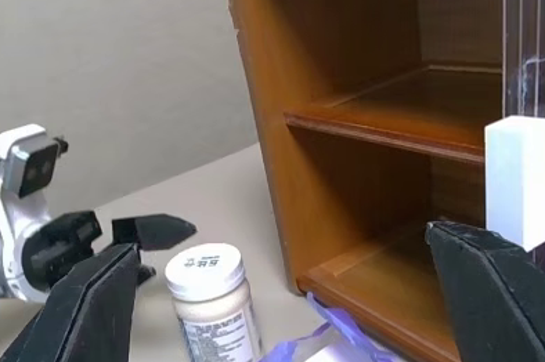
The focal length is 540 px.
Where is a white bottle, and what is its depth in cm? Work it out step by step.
Position in the image: (209, 285)
Opposite edges: (181, 325), (251, 307)
Span in pixels = sqrt((251 - 181)^2 + (325 - 307)^2) = 72 px
Real span ≈ 5.3 cm
Depth = focal length * real span / span in pixels = 540 * 5.3 / 72 = 39.8 cm
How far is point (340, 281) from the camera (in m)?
0.467
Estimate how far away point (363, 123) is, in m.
0.362
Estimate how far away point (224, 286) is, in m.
0.381
